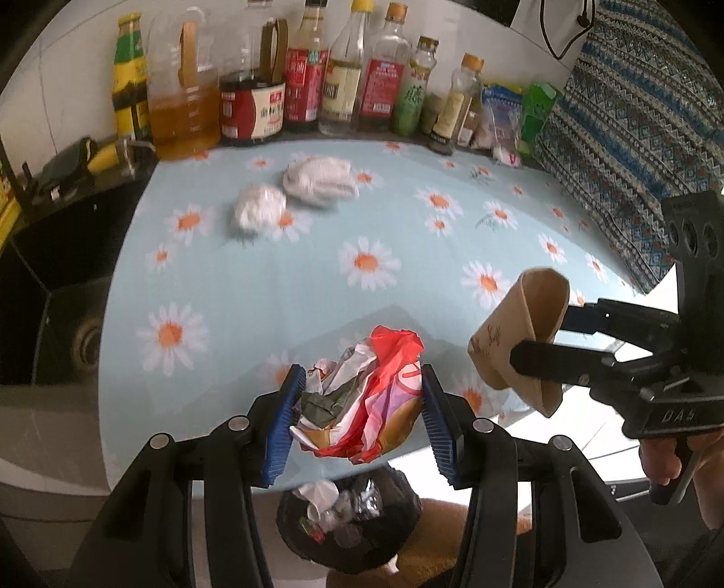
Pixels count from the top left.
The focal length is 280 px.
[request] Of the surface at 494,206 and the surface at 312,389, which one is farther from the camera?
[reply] surface at 494,206
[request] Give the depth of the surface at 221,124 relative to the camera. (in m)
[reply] 0.316
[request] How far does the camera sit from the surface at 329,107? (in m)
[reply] 0.353
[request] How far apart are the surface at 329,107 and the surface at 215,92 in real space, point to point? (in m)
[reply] 0.177
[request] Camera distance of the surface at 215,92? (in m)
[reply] 0.273
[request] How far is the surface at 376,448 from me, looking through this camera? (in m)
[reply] 0.100
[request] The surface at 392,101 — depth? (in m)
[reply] 0.388
